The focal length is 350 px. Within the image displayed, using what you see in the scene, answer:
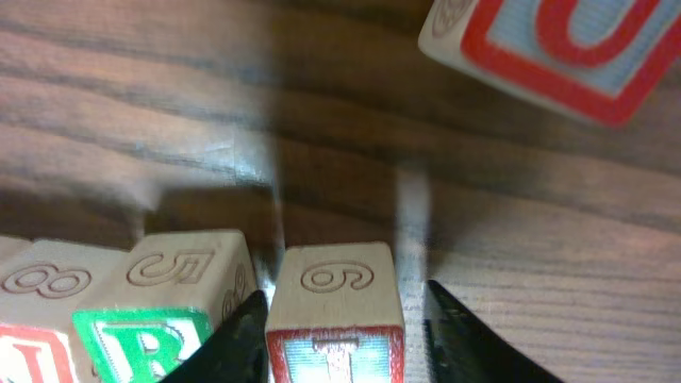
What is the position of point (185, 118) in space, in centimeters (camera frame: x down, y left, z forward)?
(-1.7, 3.7, 8.5)

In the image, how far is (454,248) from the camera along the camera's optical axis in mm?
98

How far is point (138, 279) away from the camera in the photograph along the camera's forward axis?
0.261 feet

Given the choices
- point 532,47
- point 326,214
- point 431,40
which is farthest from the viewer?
point 326,214

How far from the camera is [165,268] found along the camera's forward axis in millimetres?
83

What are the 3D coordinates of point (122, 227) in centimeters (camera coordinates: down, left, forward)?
(1.1, 6.1, 9.8)

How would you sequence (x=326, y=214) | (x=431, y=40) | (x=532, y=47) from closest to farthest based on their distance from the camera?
(x=532, y=47) → (x=431, y=40) → (x=326, y=214)

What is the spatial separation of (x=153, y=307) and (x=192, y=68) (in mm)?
54

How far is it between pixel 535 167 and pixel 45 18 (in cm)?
12.0

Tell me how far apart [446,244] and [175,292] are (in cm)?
7.0

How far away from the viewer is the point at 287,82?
81 millimetres

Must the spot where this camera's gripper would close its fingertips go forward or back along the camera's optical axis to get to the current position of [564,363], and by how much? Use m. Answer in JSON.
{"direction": "forward", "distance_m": 0.020}

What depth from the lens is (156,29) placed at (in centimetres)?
7.6

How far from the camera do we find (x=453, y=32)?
0.051 meters

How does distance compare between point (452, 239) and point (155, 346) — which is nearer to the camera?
point (155, 346)

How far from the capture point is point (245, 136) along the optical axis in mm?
86

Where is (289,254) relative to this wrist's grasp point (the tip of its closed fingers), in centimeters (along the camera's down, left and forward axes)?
(-1.7, 1.3, 0.1)

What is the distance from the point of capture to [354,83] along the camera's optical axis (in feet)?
0.263

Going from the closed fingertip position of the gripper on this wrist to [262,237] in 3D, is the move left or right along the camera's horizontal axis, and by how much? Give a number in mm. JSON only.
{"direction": "left", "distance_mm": 21}

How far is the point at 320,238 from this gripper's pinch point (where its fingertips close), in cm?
2.2

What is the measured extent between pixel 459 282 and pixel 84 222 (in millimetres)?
110

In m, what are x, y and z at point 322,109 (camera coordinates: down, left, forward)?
(-0.019, 0.003, 0.083)

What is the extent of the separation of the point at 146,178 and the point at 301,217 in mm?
43

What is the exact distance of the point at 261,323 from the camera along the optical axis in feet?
0.272

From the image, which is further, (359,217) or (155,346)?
(359,217)

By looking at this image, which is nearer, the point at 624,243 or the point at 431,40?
the point at 431,40

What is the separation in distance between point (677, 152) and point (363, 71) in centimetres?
8.0
